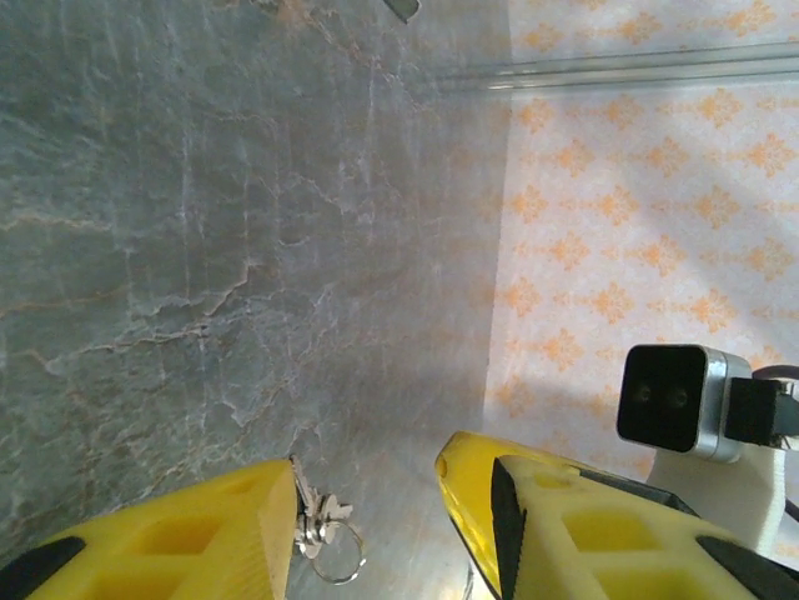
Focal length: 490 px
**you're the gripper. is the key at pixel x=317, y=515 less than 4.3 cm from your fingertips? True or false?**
False

